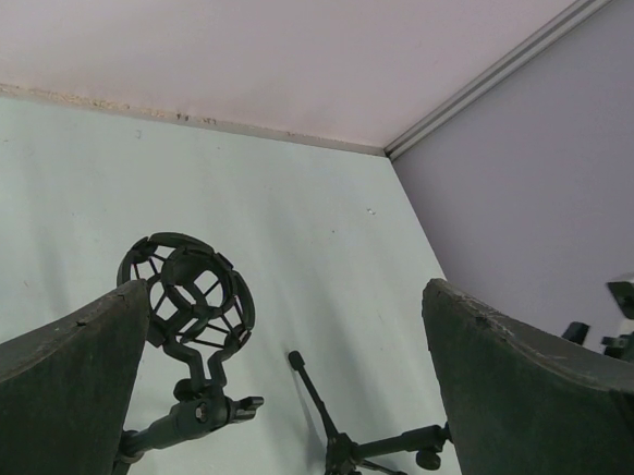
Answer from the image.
- How much does the wrist need to advance for the fingertips to be even with the stand near (423,440)? [mm] Tell me briefly.
- 46 millimetres from the fingertips.
- Which way to the stand near (423,440) from the tool tip, left or right? Answer in a sentence.
- The answer is right.
